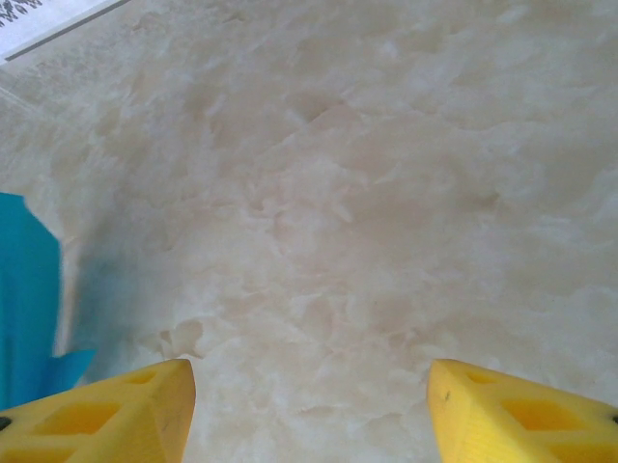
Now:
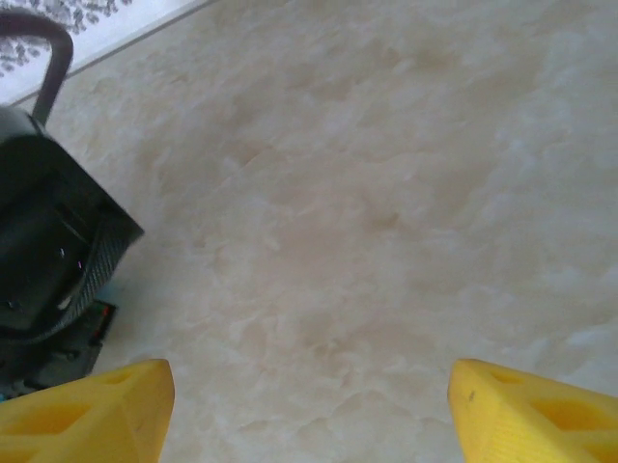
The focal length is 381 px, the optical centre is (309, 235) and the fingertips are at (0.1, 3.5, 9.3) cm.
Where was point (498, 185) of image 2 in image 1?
out of view
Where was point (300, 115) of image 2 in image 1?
[380, 67]
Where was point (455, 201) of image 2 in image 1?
[573, 183]
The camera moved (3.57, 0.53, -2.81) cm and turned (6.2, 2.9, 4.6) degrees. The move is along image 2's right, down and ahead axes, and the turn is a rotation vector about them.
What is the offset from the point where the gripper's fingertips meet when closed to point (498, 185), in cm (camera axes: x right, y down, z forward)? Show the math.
Same point in image 1: out of view, so can't triangulate
Depth by eye ≈ 22.2 cm
Right of the camera = (x - centre x) × depth / focal length = (498 - 309) × 22.2 / 381 = 11.0 cm
Down from the camera = (y - centre y) × depth / focal length = (185 - 235) × 22.2 / 381 = -2.9 cm
From the fingertips = (right, down, depth) - fingertips = (11.0, -2.9, 22.2) - (0.1, 3.5, 9.3) = (10.9, -6.4, 12.9) cm
Would closing now pinch that exact spot? no
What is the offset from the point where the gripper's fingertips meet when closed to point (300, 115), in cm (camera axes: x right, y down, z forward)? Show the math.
Same point in image 1: (380, 67)
Lens distortion: small
With the camera's turn undone = (380, 67) rotated by (-6.2, -2.9, -4.6) degrees = (346, 111)
Disparity in x = 346 - 300 = 46 px
Pixels from centre = 346 - 309 = 37 px
Depth = (focal length × move right - pixels from centre × move ahead) / disparity = (381 × 3.57 - 37 × (-2.81)) / 46 = (1360.17 - (-103.97)) / 46 = 1464.14 / 46 = 31.8 cm
Right of the camera = (x - centre x) × depth / focal length = (300 - 309) × 31.8 / 381 = -0.8 cm
Down from the camera = (y - centre y) × depth / focal length = (115 - 235) × 31.8 / 381 = -10.0 cm
From the fingertips = (right, down, depth) - fingertips = (-0.8, -10.0, 31.8) - (0.1, 3.5, 9.3) = (-0.9, -13.5, 22.5) cm
Would closing now pinch that exact spot? no
